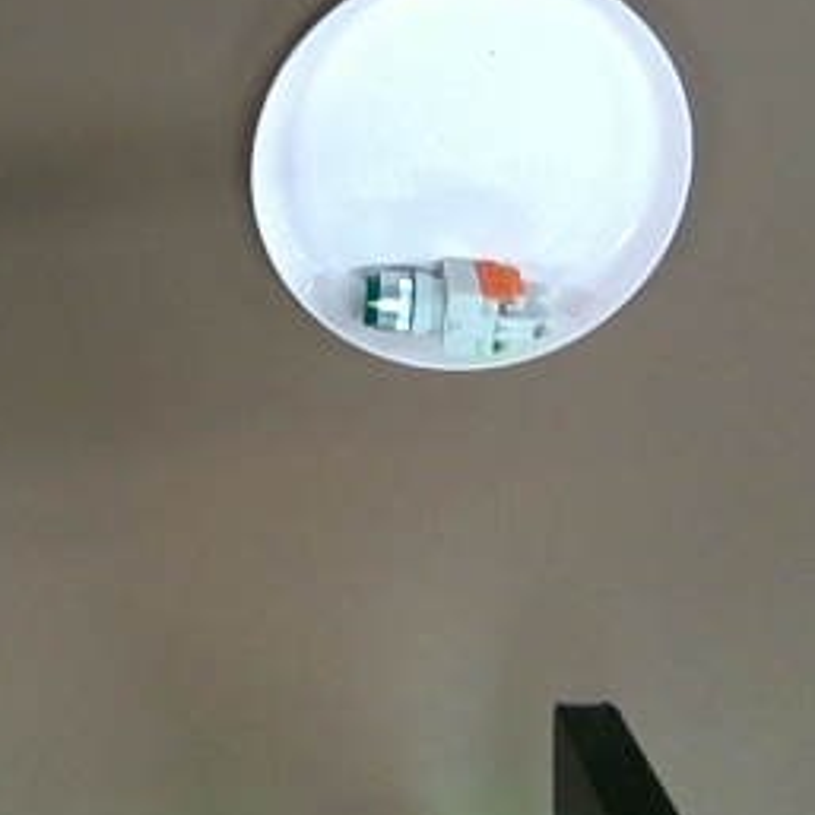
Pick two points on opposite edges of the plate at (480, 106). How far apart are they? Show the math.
Actual span: about 18.6 cm
Edges: (252, 161), (689, 161)
Apparent span = 689 - 252 = 437 px
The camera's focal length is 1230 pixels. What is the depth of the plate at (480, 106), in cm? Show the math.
Distance from the camera = focal length * actual span / apparent span = 1230 * 18.6 / 437 = 52.4 cm
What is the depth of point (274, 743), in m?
0.68
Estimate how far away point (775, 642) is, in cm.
64.7
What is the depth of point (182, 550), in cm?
62.3
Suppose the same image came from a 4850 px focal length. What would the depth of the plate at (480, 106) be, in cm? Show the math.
Distance from the camera = focal length * actual span / apparent span = 4850 * 18.6 / 437 = 206.4 cm
